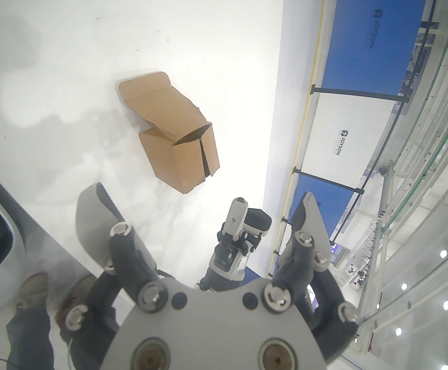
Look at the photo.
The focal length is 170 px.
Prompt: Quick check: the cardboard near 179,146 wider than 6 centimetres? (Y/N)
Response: Y

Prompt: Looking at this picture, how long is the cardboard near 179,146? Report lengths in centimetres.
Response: around 16.5 centimetres

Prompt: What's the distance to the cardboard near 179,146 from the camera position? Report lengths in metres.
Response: around 0.211 metres

